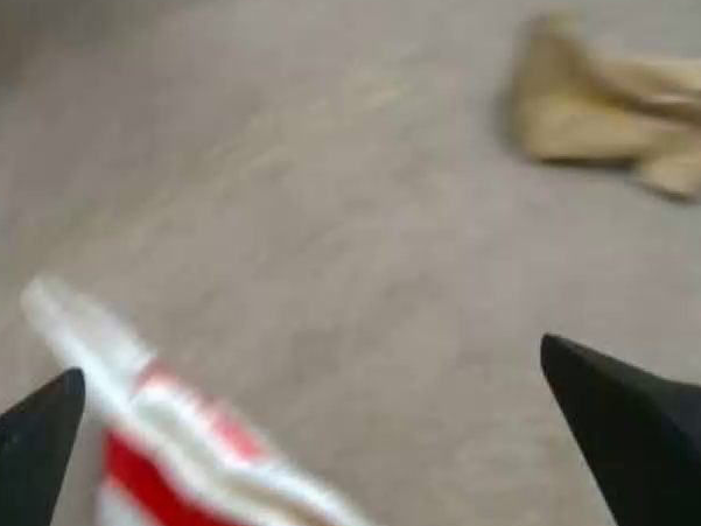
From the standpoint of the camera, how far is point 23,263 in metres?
0.310

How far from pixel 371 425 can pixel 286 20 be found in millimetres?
324

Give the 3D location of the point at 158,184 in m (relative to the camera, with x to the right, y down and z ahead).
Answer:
(-0.127, -0.039, 0.366)

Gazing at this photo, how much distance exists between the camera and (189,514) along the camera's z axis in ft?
0.710

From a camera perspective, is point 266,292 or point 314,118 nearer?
point 266,292

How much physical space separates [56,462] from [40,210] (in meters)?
0.275

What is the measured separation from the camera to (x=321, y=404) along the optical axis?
11.57 inches

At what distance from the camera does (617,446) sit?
11.1 cm

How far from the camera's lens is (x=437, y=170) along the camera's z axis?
425 millimetres

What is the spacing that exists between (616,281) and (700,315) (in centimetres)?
5.0

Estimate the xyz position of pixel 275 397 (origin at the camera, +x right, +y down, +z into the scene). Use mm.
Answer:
(-39, 52, 291)

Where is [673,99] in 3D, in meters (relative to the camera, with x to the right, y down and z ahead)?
(0.223, -0.085, 0.441)

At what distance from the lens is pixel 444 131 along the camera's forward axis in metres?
0.455

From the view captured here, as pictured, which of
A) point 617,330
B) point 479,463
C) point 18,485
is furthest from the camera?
point 617,330

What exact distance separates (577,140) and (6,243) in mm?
391

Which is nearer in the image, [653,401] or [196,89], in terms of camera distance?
[653,401]

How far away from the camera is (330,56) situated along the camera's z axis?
49.2cm

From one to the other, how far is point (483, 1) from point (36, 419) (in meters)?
0.574

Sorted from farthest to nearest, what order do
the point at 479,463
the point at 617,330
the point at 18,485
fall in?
1. the point at 617,330
2. the point at 479,463
3. the point at 18,485

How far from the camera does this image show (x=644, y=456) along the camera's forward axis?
0.103 metres

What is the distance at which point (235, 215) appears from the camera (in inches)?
14.29

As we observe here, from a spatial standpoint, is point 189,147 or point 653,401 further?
point 189,147

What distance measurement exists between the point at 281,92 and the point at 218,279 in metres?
0.163
